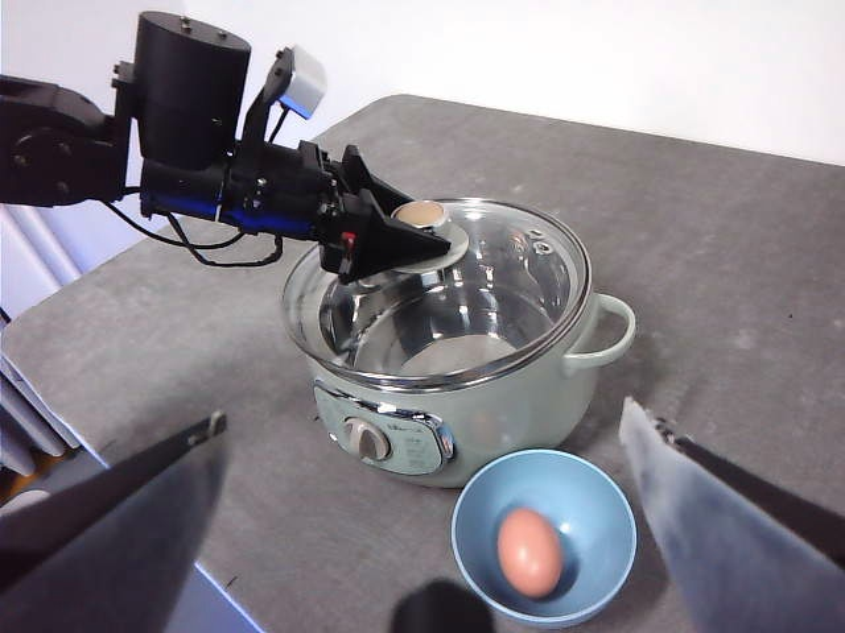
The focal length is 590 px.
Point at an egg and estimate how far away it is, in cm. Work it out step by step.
Position in the image: (531, 550)
Endpoints: (529, 508), (529, 596)
Size in pixels = 596 - 508 = 88 px
Physical size ~ 5.7 cm
Distance from the camera = focal length * physical size / size in pixels = 590 * 5.7 / 88 = 38.2 cm
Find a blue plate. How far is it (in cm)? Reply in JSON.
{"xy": [581, 480], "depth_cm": 42.6}
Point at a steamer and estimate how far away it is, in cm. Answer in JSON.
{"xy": [528, 408], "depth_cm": 42.1}
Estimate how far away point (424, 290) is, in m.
0.570
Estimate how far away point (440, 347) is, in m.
0.586
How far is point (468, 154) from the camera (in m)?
0.892
